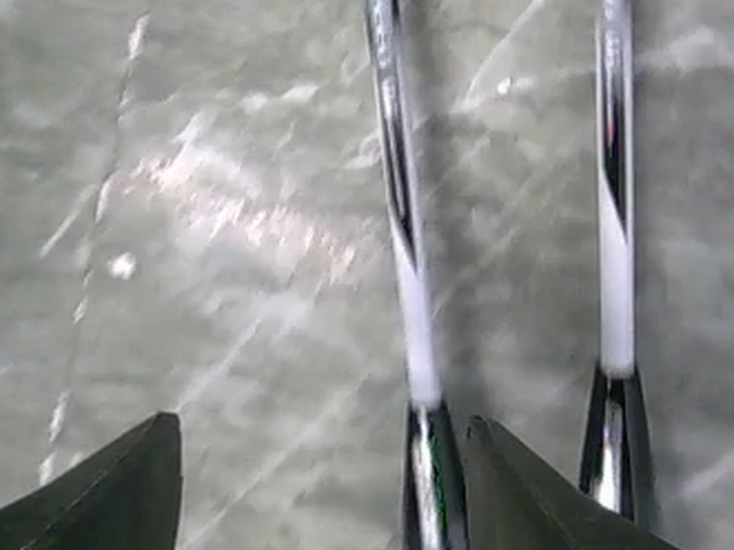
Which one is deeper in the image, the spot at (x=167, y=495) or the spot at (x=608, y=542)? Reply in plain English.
The spot at (x=167, y=495).

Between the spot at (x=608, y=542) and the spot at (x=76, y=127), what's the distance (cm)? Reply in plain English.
Approximately 17 cm.

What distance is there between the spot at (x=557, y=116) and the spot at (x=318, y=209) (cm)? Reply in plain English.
~6 cm

